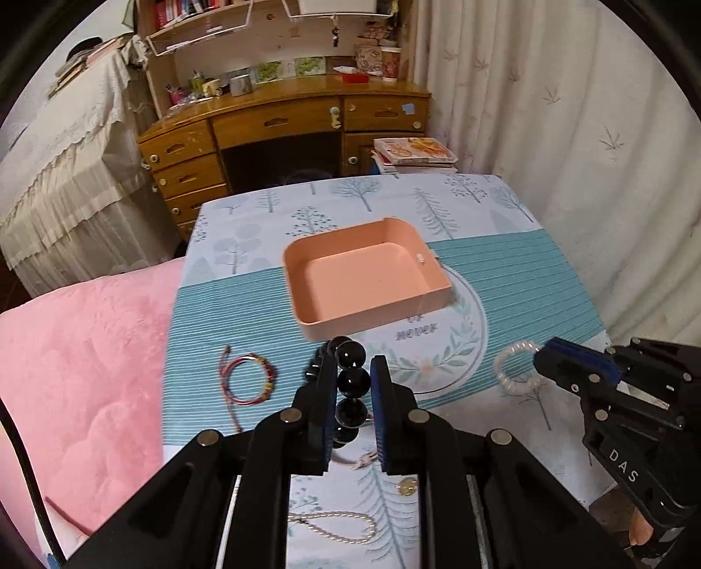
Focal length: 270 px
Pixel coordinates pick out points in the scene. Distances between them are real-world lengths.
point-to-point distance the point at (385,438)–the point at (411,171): 34.1 inches.
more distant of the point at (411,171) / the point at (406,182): The point at (411,171).
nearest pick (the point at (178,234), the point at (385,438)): The point at (385,438).
